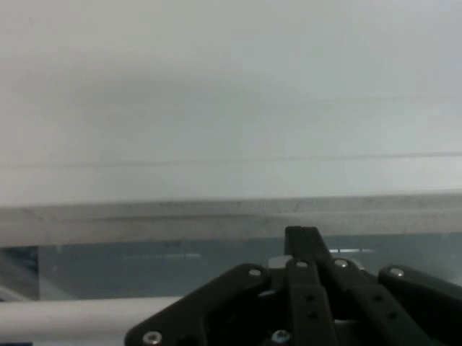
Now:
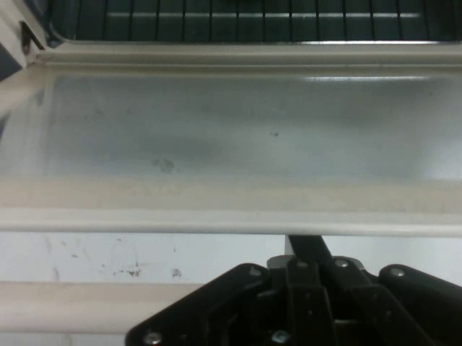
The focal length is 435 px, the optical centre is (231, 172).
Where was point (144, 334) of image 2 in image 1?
on the gripper
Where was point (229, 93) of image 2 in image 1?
hidden
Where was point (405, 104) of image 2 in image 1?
hidden
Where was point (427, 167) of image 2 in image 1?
out of view
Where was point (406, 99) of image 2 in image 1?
hidden
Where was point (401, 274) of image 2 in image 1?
on the gripper
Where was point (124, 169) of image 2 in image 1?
out of view
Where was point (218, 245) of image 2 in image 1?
out of view
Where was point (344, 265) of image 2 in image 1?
on the gripper
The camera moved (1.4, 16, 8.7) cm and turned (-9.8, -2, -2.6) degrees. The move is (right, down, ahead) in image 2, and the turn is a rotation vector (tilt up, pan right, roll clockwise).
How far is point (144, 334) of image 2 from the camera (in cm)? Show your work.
Same point in image 1: it moves with the camera, so can't triangulate
Estimated depth ≈ 10.3 cm
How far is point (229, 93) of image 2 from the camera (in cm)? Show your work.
Same point in image 1: hidden, so can't triangulate
Estimated depth ≈ 41.5 cm
